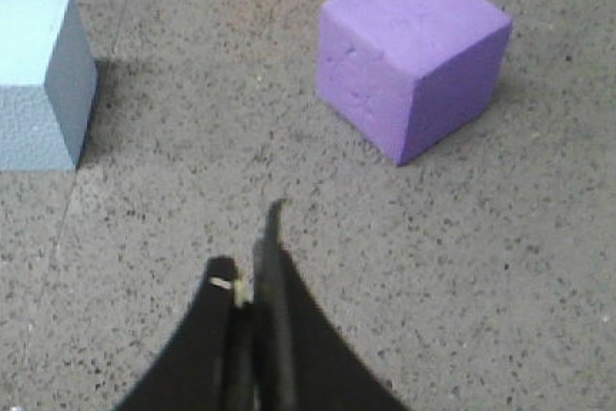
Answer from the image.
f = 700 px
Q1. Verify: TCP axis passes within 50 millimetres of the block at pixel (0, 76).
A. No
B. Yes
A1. A

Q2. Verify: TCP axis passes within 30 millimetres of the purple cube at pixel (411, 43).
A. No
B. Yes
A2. A

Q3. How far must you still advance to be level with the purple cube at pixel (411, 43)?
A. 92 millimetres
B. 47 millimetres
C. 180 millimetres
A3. C

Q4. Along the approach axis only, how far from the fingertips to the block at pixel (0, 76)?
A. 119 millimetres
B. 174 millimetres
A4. B

